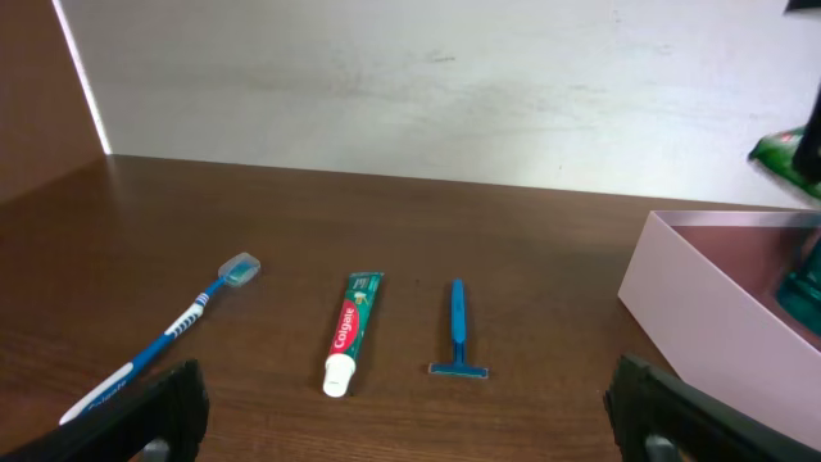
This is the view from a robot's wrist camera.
Please indicate whether the toothbrush at [240, 268] is to the left or right of the robot's gripper in the image.
Answer: left
Does the hand show up to the left of the cap at [340, 366] in the frame?
Answer: no
Should the toothpaste tube at [363, 281] go down or up in the frame in order to reach the cap at [340, 366]?
Answer: down
